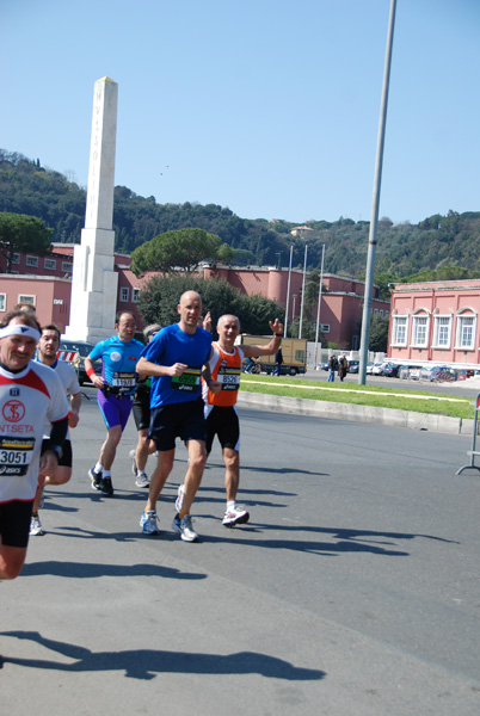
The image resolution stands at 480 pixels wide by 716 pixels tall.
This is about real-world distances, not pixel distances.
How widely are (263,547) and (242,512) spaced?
2.00ft

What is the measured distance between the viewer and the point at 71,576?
17.6 ft

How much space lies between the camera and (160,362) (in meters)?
6.61

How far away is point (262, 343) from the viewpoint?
60.2 metres

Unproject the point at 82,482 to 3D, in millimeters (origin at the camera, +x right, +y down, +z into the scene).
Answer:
(-1787, 1420, 9125)

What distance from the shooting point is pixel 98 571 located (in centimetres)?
554

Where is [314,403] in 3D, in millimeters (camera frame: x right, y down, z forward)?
(2030, 1250, 21812)

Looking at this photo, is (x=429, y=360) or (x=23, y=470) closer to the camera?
(x=23, y=470)

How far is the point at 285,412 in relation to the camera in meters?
22.0

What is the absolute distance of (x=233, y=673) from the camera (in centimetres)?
384

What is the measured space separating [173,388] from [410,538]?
2.48 metres

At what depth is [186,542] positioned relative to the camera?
6480 mm

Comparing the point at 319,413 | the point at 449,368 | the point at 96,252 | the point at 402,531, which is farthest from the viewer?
the point at 449,368

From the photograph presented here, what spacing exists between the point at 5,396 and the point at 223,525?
12.2 feet

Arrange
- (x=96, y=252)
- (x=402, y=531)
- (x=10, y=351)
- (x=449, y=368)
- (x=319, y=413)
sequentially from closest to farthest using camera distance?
(x=10, y=351)
(x=402, y=531)
(x=319, y=413)
(x=96, y=252)
(x=449, y=368)

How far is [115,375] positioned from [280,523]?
2397 millimetres

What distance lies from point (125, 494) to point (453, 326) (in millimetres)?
63594

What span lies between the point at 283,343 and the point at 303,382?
25224 millimetres

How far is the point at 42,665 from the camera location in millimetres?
3857

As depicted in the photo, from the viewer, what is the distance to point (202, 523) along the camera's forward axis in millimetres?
7254

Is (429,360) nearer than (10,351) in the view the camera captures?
No

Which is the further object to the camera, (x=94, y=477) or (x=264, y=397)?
(x=264, y=397)

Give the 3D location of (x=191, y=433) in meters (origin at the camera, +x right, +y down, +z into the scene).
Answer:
(-0.40, 0.62, 6.56)
